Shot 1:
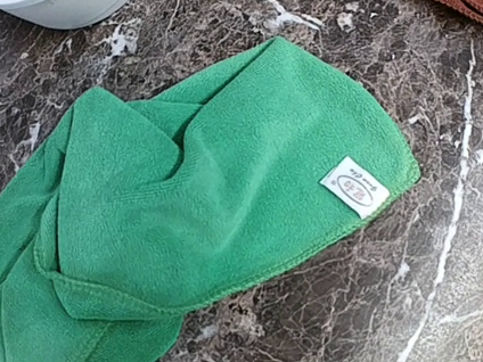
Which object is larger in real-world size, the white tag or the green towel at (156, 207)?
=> green towel
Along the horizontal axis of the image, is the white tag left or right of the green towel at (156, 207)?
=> right
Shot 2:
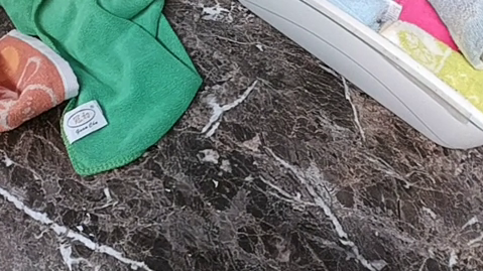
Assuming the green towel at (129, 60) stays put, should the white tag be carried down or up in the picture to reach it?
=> up
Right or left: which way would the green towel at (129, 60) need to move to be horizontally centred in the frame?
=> right
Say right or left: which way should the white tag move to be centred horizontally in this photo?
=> right
